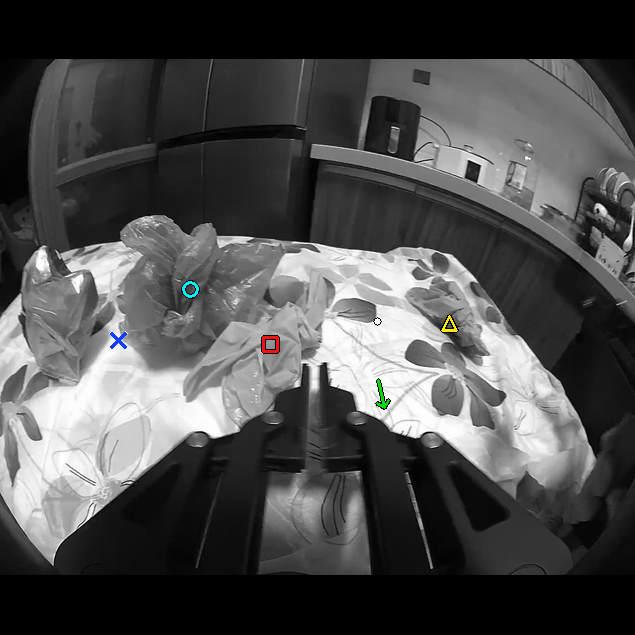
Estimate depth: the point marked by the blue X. 13.9 centimetres
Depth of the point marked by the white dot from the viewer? 20.4 centimetres
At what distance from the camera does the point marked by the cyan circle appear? 11.1 centimetres
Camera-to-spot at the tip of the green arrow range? 13.3 centimetres
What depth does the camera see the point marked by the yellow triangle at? 21.4 centimetres
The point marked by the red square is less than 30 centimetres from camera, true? yes
